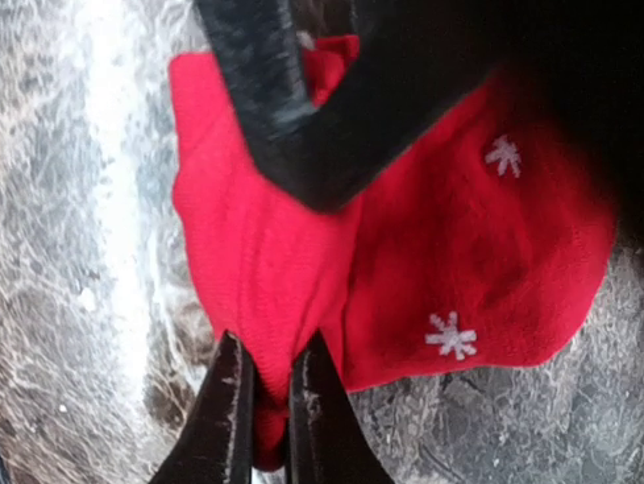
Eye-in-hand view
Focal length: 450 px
In the left-right direction, the soft red knit sock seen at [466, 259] is displaced from the claw by 4 centimeters to the right.
